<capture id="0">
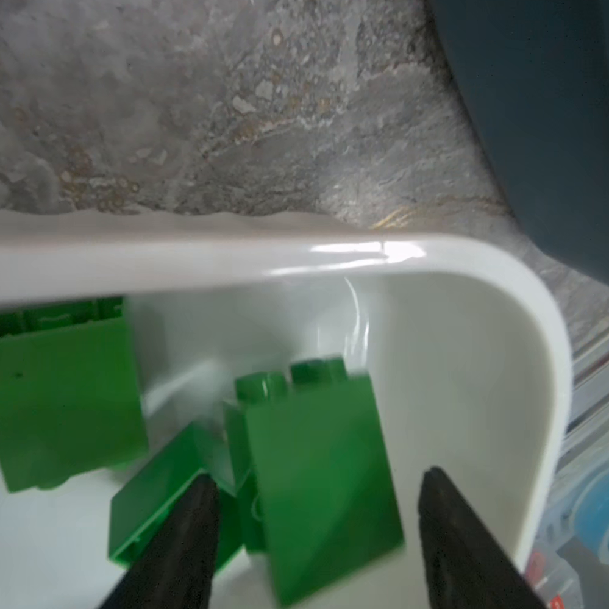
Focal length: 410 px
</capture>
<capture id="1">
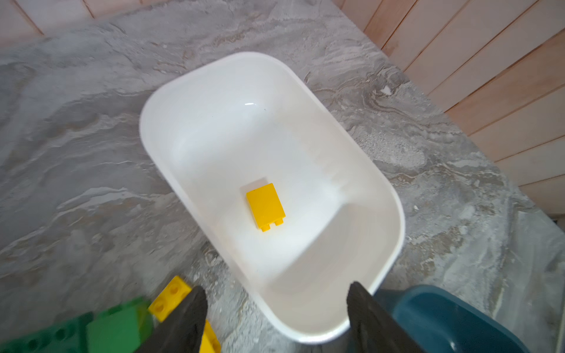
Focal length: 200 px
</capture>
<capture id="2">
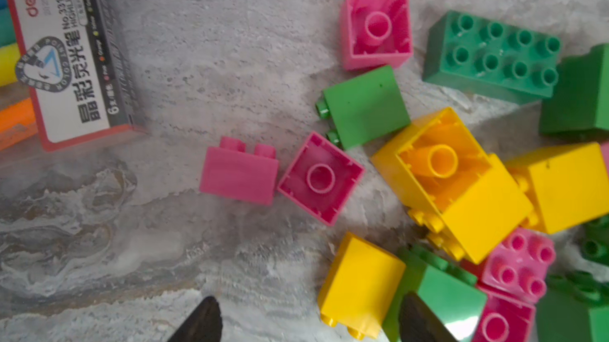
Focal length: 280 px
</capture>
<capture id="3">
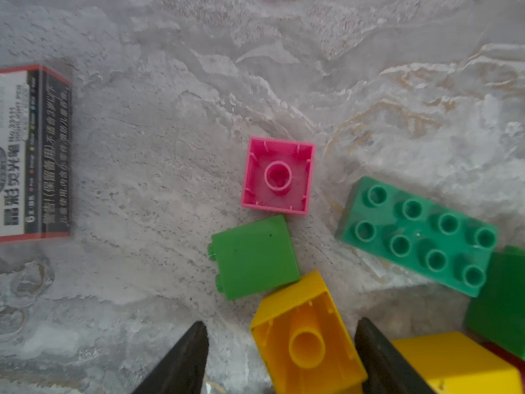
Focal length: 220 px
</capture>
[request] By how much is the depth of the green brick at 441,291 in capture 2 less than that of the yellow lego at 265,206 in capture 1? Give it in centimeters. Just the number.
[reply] 9
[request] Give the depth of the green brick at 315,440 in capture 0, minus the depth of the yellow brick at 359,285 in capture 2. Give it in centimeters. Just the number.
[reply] -5
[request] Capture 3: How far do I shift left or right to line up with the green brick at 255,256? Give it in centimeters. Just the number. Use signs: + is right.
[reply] -1
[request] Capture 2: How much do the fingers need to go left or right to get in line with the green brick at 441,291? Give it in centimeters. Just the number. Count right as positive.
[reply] 6
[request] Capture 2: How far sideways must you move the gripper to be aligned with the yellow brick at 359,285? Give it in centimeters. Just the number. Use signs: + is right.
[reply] 3
